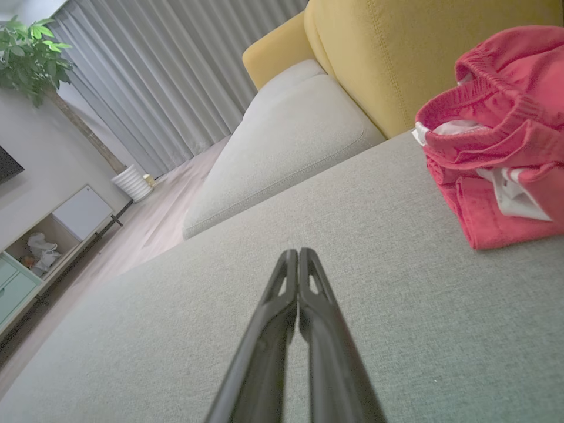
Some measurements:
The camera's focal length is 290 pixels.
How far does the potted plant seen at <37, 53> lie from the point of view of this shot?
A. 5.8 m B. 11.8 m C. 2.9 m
C.

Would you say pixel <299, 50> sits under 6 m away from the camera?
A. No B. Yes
B.

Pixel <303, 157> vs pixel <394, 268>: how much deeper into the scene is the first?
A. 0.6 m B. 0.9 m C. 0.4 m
C.

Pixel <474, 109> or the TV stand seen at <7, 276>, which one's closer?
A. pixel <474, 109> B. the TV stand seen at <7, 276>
A.

